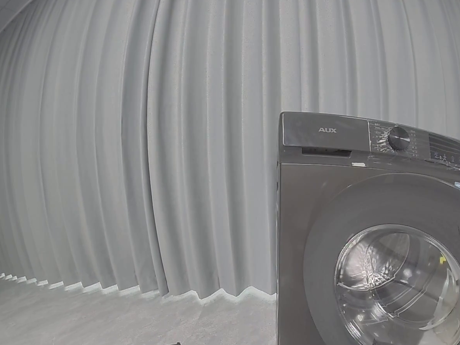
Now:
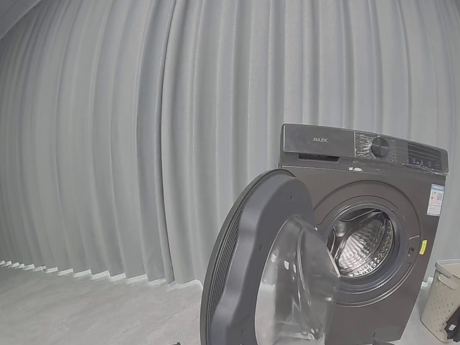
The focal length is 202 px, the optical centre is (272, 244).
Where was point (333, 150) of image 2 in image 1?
[343, 143]
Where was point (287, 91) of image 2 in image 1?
[285, 83]
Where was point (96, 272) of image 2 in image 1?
[87, 285]
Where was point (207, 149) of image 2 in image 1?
[198, 149]
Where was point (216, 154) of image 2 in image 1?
[209, 153]
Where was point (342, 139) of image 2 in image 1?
[354, 129]
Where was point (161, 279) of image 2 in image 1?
[154, 291]
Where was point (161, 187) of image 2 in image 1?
[149, 192]
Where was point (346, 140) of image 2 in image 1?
[359, 130]
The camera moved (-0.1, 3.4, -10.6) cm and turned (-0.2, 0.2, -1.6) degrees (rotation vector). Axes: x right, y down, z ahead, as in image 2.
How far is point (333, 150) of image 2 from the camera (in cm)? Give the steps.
Same point in image 1: (343, 143)
Lens distortion: too large to triangulate
Depth by eye ≈ 54.0 cm
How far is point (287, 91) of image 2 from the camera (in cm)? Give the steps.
Same point in image 1: (285, 83)
Lens distortion: too large to triangulate
Depth by eye ≈ 94.9 cm
